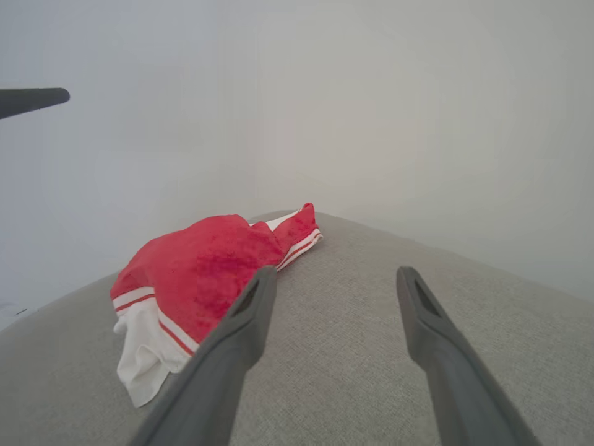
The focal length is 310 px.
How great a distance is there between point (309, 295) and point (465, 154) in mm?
345

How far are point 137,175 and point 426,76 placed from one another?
701 mm

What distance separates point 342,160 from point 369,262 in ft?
1.097

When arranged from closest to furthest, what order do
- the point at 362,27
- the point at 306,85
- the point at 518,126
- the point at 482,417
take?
the point at 482,417 → the point at 518,126 → the point at 362,27 → the point at 306,85

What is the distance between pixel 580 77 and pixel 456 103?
0.156 meters

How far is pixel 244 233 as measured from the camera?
315mm

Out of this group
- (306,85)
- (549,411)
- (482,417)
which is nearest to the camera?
(482,417)

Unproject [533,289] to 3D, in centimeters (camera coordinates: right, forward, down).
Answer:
(24.2, 28.7, 6.9)

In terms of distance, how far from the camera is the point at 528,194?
1.346ft

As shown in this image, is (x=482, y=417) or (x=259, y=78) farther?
(x=259, y=78)

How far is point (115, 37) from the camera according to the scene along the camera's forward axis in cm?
68.5

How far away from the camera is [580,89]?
1.086 ft

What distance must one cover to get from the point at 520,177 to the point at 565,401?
0.332m

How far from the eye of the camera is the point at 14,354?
315 millimetres

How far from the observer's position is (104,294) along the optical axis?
1.255 ft

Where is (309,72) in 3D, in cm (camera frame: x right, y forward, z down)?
(2.5, 63.7, -31.3)

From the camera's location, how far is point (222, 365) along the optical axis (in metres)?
0.073

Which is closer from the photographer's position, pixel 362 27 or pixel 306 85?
pixel 362 27

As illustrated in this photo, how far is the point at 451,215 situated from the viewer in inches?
20.05

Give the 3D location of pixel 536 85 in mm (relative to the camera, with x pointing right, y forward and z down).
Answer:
(315, 364, -182)

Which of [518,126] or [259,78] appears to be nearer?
[518,126]

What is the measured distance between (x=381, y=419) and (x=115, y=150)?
841 mm

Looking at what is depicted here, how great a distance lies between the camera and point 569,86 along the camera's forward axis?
0.338 m
